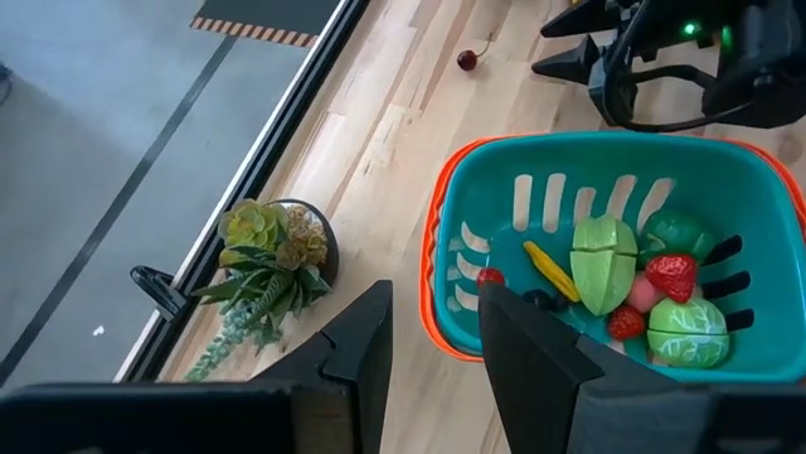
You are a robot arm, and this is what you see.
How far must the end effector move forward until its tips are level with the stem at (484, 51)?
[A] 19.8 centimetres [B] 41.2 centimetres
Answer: B
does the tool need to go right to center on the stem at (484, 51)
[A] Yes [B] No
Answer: A
